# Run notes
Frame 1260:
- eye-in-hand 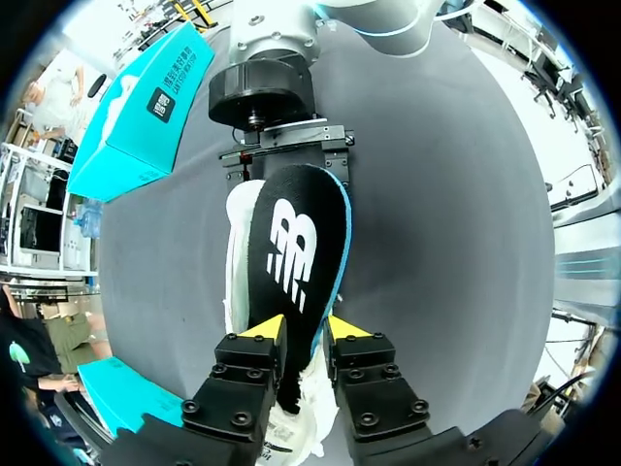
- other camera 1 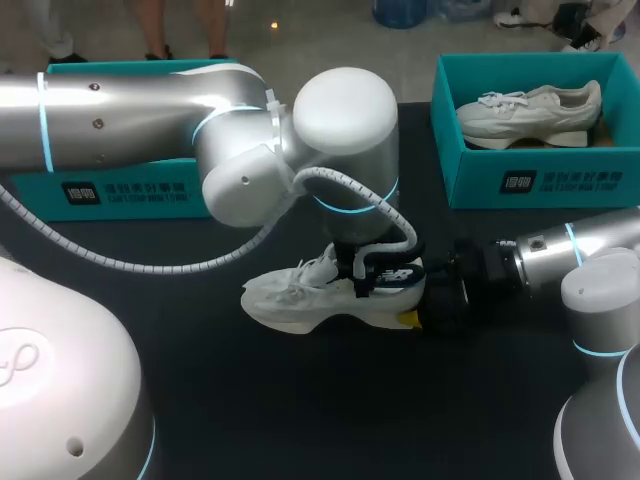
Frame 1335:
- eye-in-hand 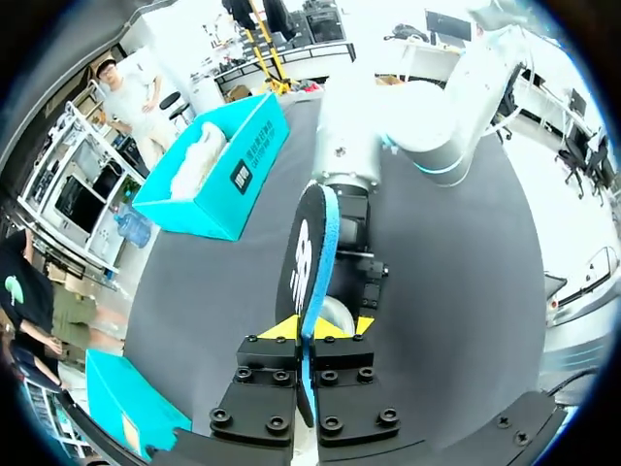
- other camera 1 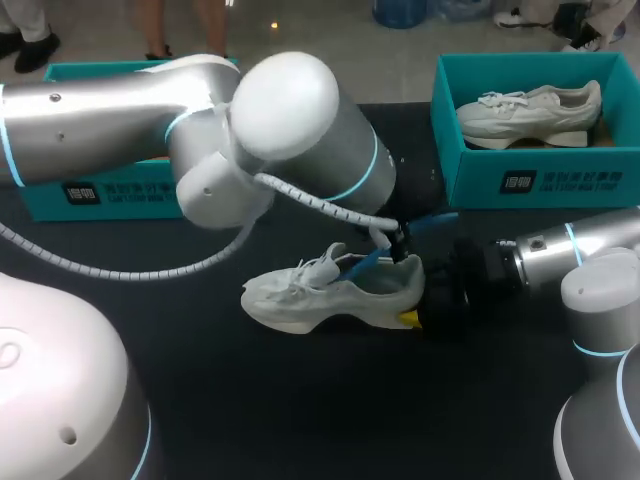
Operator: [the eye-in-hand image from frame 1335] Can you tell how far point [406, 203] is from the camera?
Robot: Approximately 345 mm.
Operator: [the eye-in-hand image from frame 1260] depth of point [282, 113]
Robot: 138 mm or so.
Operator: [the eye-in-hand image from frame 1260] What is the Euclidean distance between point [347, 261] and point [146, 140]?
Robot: It's about 333 mm.
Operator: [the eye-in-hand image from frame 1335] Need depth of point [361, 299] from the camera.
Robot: Maybe 240 mm.
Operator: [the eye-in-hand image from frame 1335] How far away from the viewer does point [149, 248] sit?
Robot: It's roughly 1717 mm from the lens.
